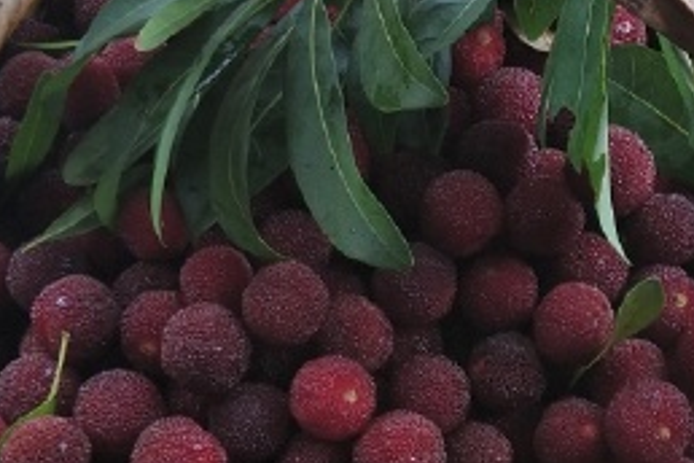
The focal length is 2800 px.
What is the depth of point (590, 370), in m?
1.004
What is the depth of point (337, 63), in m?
0.980
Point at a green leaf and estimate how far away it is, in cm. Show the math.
Location: (332, 149)
Edges: (299, 6), (369, 265)
Span in the image = √((369 − 299)² + (265 − 6)²) = 268 px
Actual span ≈ 9.1 cm
Distance from the camera = focal length × actual span / span in the image = 2800 × 9.1 / 268 = 95.1 cm
